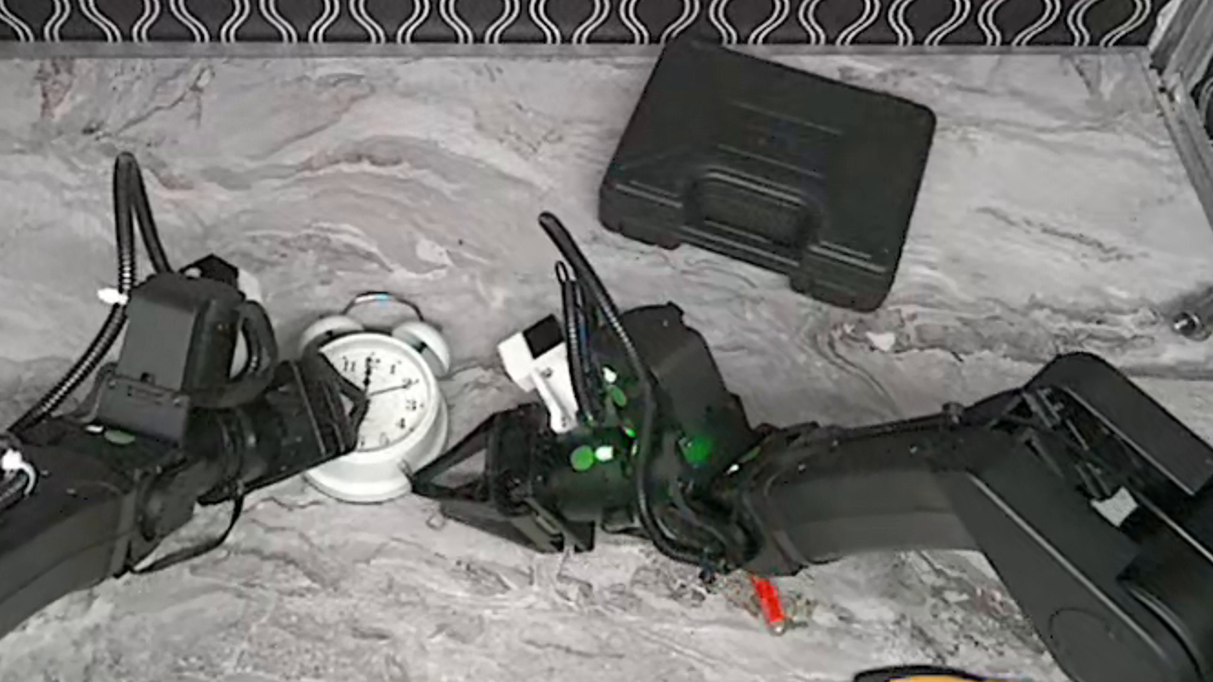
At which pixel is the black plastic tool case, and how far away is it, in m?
(726, 154), 1.084 m
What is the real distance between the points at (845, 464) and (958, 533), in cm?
10.1
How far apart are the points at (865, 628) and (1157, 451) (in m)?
0.396
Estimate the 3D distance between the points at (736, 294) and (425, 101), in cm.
32.3
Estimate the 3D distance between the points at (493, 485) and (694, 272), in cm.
31.3
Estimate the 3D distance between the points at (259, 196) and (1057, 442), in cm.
69.4
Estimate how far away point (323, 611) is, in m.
0.909
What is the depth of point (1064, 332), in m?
1.046
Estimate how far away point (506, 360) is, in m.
0.917
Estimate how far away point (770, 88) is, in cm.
114.8
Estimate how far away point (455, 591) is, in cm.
91.8
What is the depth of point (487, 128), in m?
1.177
